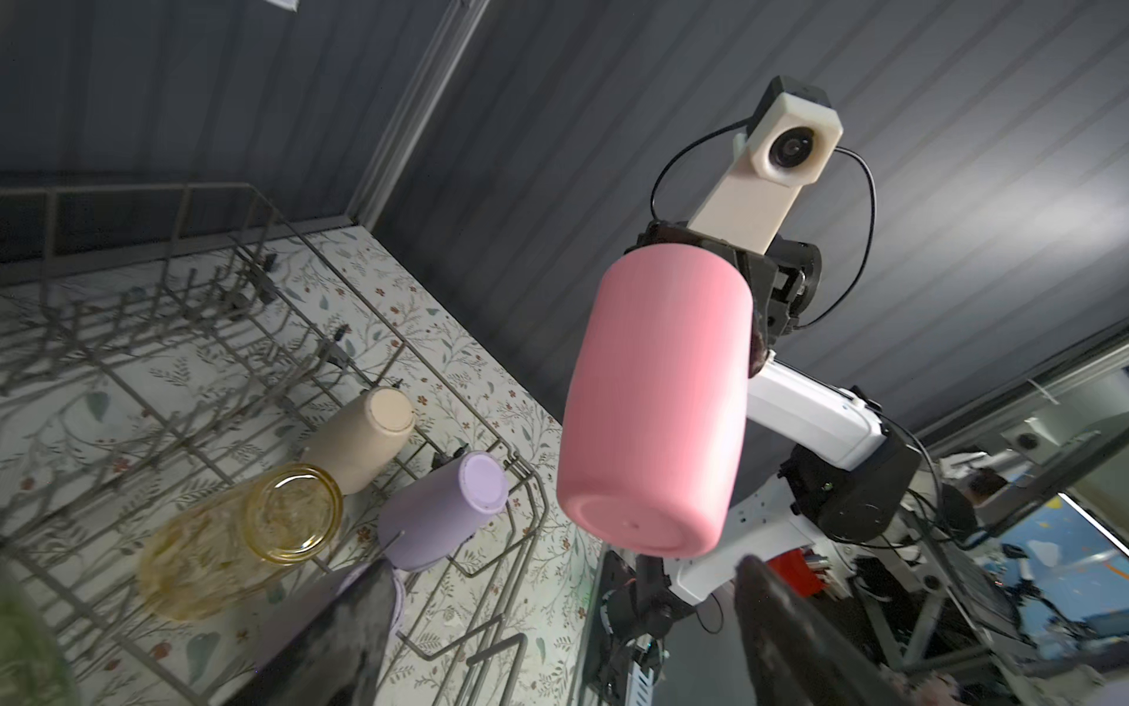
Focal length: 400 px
Operator: Can the hand, opened 20 centimeters, get around the pink opaque plastic tumbler @ x=652, y=437? Yes or no?
Robot: yes
Operator: Based on this photo, what's the distance between the beige cup @ x=366, y=432 and the pink opaque plastic tumbler @ x=652, y=437? Answer in centimetres. Roughly is fine.
Robot: 33 centimeters
Operator: camera to the pink opaque plastic tumbler @ x=652, y=437 distance pls
Answer in centimetres. Roughly is fine.
Robot: 13 centimeters
